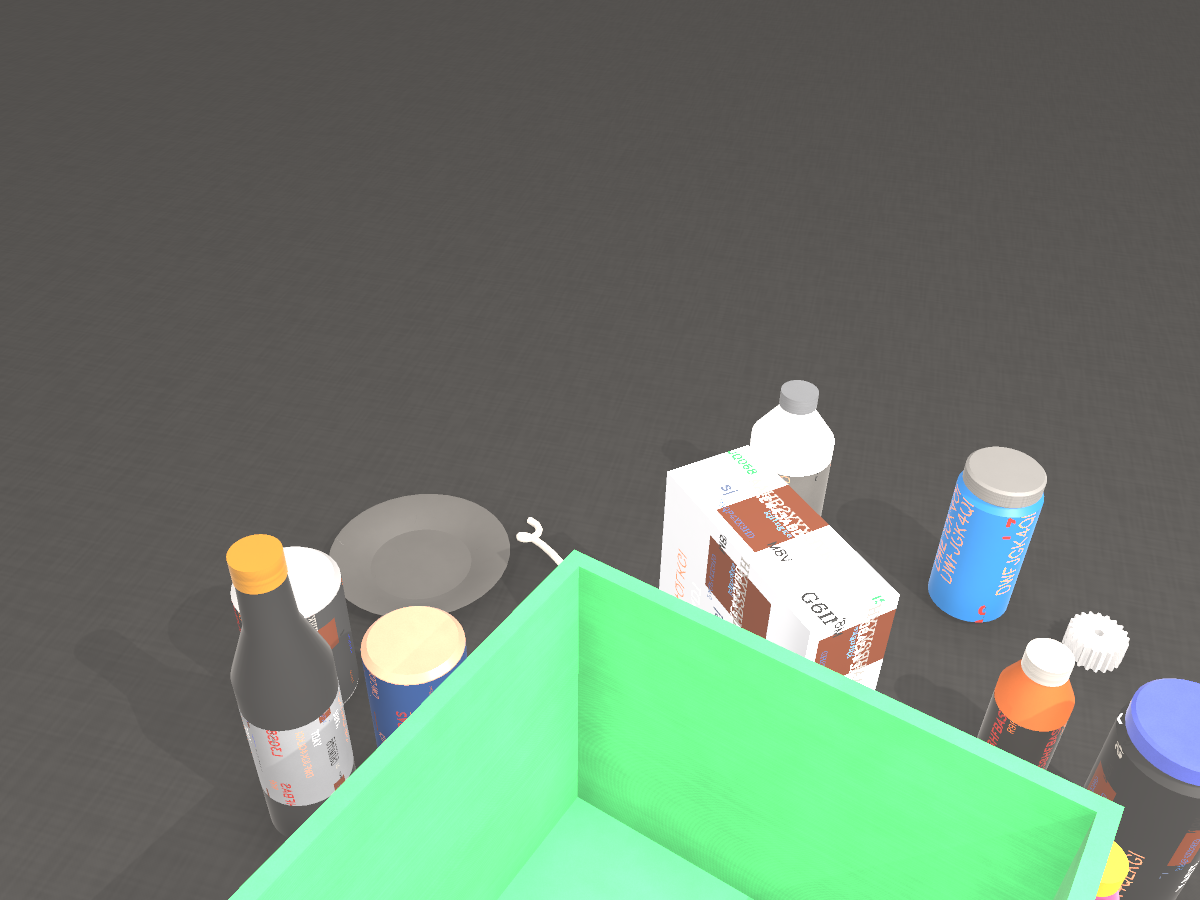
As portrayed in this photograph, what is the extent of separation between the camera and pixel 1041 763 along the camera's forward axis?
2.423ft

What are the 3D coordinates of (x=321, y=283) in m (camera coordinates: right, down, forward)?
(-0.327, -0.196, 1.292)

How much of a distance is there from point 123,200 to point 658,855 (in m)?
1.163

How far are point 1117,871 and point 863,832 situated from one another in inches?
5.14

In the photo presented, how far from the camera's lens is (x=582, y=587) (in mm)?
620

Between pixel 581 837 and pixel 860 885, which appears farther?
pixel 581 837

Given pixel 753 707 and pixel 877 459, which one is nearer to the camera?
pixel 753 707

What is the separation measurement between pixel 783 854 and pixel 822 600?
0.159 meters

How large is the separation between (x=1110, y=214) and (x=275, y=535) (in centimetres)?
116.0

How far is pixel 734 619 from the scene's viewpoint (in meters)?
0.672

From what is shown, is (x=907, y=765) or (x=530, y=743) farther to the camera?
(x=530, y=743)

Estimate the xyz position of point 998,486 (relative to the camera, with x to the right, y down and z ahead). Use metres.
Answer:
(0.291, 0.027, 0.802)

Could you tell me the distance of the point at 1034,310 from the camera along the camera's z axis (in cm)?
126.9

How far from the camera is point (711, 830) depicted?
0.676 meters

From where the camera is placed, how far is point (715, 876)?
0.701 meters

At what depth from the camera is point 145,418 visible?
1.079 m

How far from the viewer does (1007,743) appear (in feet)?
2.404

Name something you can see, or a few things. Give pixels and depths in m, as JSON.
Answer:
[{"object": "plate", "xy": [420, 554], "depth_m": 0.928}, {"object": "gear", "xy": [1096, 641], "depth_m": 0.840}]
